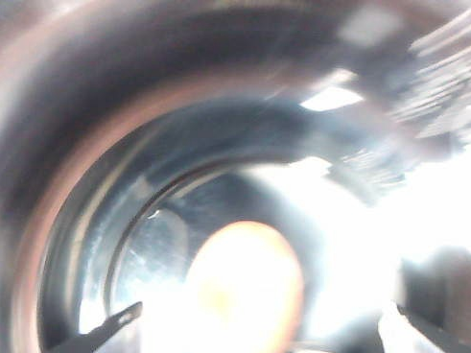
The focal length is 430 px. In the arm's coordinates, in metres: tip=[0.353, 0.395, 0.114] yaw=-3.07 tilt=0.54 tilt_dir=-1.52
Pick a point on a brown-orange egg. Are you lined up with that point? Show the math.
Brown-orange egg: at (245, 298)
Where the gripper would land: (263, 308)
Error right in the image ≈ -0.009 m
Error up in the image ≈ 0.005 m
Image right, in the arm's axes = (cos(yaw), sin(yaw)) = (cos(-3.07), sin(-3.07)) = (-0.997, -0.072)
Image up, in the arm's axes = (-sin(yaw), cos(yaw)) = (0.072, -0.997)
Move = error right * image right + error up * image up = -0.009 * (-0.997, -0.072) + 0.005 * (0.072, -0.997) = (0.009, -0.004) m
Goal = tip + move = (0.353, 0.395) + (0.009, -0.004) = (0.362, 0.391) m
Distance to move = sqrt(0.009^2 + (-0.004)^2) = 0.010 m
Lined up (within 0.02 m)? 0.010 < 0.02, so yes
